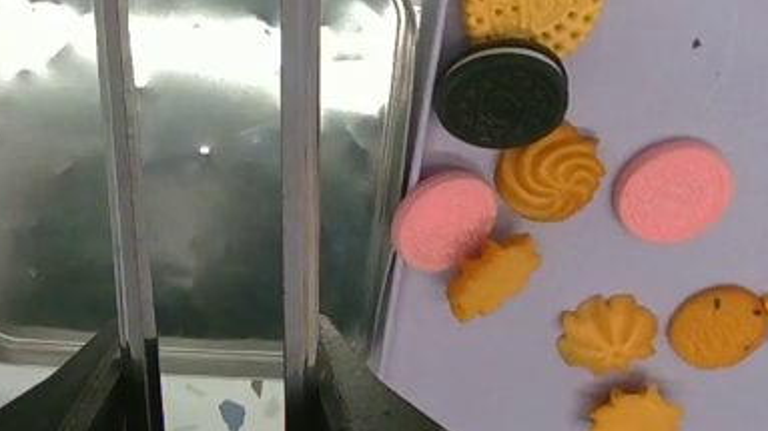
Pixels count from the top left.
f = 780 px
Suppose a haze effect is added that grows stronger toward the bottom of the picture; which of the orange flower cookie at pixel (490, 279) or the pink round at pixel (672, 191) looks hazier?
the orange flower cookie
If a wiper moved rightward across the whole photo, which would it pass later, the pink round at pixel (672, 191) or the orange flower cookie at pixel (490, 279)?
the pink round
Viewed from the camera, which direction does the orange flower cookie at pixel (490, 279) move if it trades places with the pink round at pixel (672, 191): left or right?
right
